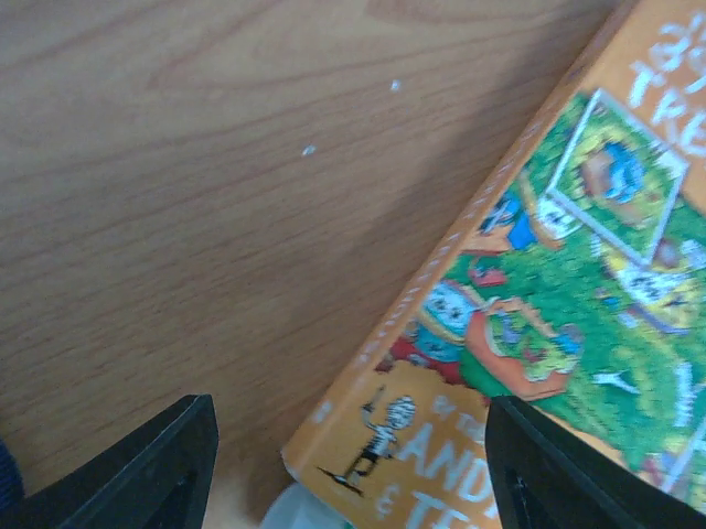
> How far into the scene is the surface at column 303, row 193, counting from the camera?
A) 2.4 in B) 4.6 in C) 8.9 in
B
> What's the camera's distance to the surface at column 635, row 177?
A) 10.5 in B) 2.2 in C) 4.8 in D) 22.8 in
C
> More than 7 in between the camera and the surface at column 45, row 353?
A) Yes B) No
B
